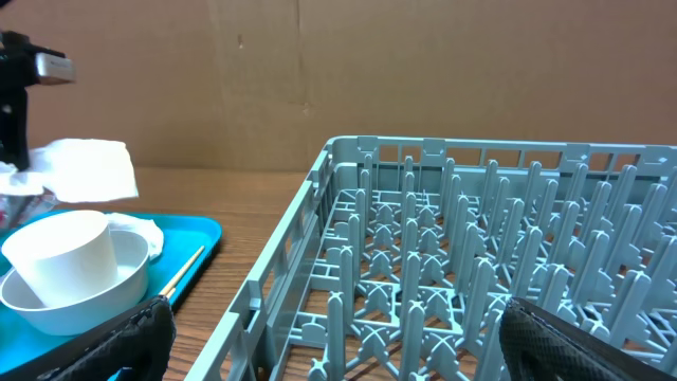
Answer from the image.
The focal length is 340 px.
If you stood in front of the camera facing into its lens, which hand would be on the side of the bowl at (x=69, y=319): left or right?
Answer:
right
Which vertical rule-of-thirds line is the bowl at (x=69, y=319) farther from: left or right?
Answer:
right
